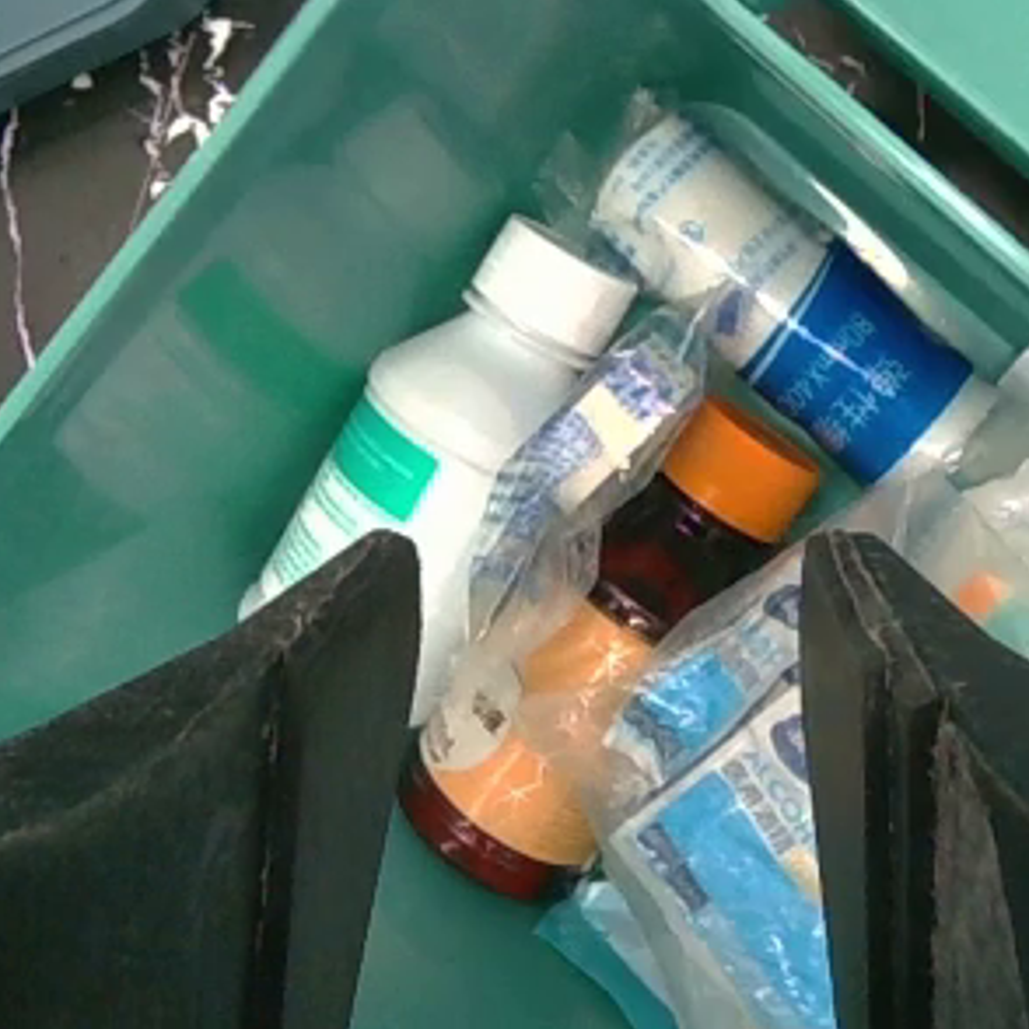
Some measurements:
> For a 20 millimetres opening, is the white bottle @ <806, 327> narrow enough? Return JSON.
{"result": false}
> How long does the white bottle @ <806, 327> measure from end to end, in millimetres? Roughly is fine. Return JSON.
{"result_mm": 82}
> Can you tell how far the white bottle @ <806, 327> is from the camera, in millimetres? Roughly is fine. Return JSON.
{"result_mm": 250}
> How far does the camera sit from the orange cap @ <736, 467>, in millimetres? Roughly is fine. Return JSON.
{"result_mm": 249}
